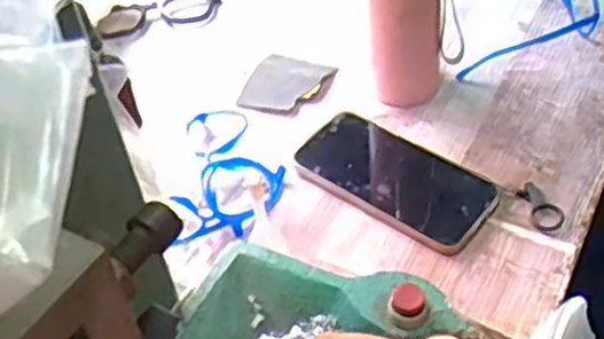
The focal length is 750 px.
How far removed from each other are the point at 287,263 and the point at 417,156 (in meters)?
0.196

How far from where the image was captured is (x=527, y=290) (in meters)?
0.522

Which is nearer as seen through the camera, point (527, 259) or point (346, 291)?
point (346, 291)

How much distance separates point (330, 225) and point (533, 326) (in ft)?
0.555

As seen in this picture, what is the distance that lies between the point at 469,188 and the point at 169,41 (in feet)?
1.210

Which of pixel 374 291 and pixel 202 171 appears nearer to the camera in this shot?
pixel 374 291

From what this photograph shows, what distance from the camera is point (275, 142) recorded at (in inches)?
25.04

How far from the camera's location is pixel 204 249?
0.563 meters

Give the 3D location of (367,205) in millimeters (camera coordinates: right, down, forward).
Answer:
(51, 28, 582)

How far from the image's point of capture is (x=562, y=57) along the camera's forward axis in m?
0.698

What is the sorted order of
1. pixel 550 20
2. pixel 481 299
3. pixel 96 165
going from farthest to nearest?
pixel 550 20 > pixel 481 299 > pixel 96 165

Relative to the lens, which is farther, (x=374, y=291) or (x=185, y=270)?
(x=185, y=270)

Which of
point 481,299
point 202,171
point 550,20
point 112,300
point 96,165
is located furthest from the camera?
point 550,20

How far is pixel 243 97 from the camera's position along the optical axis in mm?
695

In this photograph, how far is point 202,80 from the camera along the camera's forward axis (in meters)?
0.734

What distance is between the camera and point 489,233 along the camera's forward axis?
56.0 cm

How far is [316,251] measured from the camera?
56.1 centimetres

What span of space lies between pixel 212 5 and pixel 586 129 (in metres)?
0.414

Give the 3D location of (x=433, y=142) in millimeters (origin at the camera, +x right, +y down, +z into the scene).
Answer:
(111, -22, 628)

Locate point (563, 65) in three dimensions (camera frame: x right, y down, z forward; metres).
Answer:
(0.249, -0.098, 0.694)

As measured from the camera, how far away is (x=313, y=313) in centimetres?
45.4

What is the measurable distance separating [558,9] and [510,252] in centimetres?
31.3

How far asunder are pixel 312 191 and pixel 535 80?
242mm
